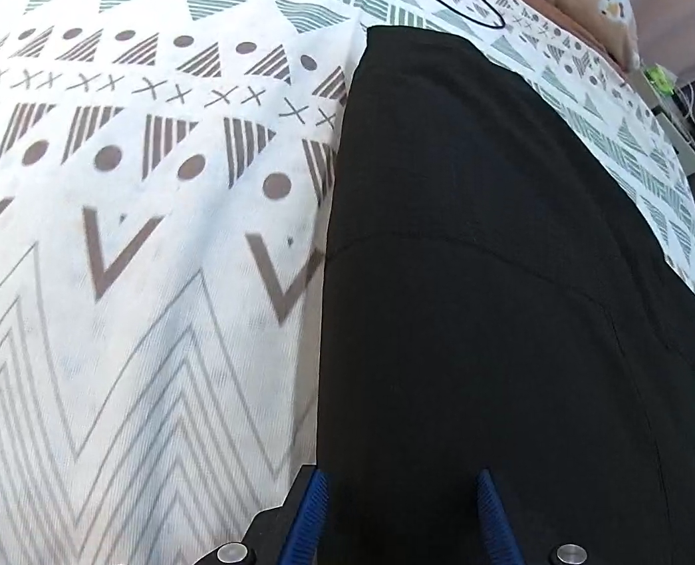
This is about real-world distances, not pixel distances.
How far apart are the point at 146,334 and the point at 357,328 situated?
83mm

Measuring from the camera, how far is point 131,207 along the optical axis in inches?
6.48

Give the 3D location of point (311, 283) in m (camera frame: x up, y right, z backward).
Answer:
(0.000, -0.016, -0.182)

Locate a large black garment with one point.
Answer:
[481,319]

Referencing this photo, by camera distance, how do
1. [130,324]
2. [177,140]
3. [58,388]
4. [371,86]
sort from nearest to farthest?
1. [58,388]
2. [130,324]
3. [177,140]
4. [371,86]

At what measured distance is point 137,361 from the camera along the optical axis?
13.9 cm

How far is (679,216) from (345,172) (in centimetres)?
59.9

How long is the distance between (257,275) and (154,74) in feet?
0.502

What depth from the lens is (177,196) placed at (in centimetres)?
17.5

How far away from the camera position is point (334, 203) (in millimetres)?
191

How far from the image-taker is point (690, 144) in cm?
112.5

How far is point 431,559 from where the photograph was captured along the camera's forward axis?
0.366 feet

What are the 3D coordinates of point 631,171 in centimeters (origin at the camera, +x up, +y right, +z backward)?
(17.7, 38.0, -45.3)

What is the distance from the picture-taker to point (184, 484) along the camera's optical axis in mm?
127

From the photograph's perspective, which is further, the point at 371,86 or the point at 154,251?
the point at 371,86

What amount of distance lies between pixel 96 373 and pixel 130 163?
102mm

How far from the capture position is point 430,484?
12.8cm

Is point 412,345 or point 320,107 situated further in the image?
point 320,107

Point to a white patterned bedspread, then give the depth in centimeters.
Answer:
[84, 278], 14.4 centimeters
